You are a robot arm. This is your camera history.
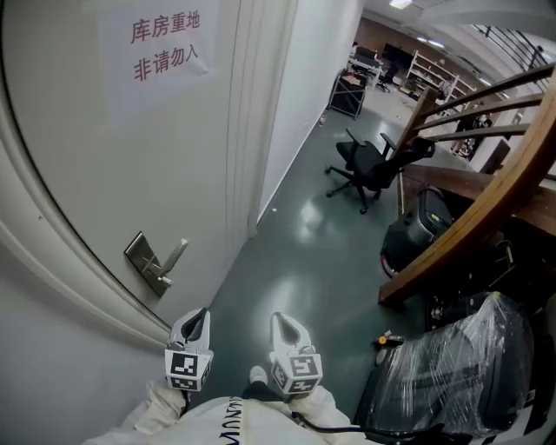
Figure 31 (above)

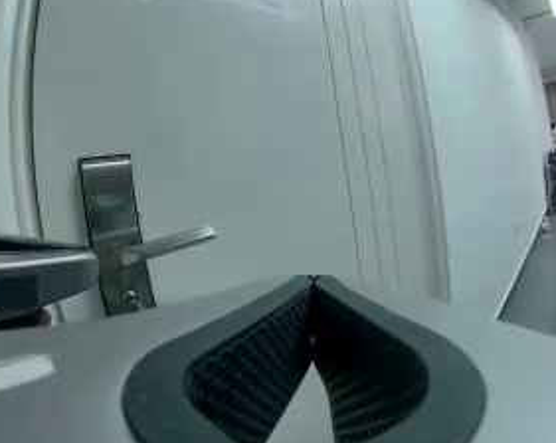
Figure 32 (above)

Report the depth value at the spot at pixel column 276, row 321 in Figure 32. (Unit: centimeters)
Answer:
roughly 8.9 cm
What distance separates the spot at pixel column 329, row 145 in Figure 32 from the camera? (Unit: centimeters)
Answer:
roughly 59.9 cm
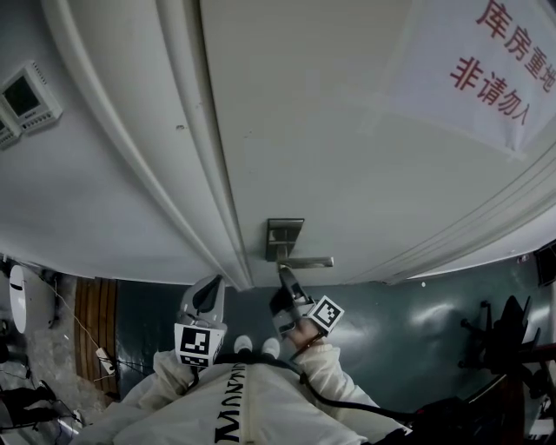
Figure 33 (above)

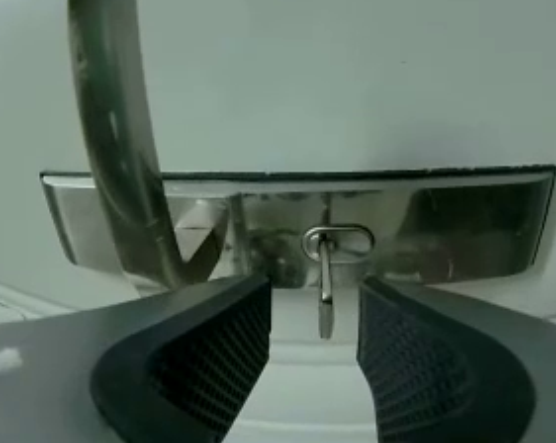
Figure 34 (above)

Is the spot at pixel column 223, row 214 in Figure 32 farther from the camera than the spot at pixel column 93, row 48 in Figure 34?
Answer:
yep
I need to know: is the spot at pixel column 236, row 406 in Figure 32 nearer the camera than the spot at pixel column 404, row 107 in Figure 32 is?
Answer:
yep
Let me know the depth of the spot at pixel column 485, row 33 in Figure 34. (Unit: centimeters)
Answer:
roughly 9.7 cm
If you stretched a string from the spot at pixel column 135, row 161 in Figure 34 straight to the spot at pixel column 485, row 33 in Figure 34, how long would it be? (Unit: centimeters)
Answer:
roughly 16.0 cm
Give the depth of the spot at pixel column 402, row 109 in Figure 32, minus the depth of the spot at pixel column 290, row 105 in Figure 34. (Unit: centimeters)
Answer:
62.1 cm
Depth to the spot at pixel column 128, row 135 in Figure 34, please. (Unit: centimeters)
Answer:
roughly 10.2 cm
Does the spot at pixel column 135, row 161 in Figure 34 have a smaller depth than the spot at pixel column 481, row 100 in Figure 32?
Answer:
yep
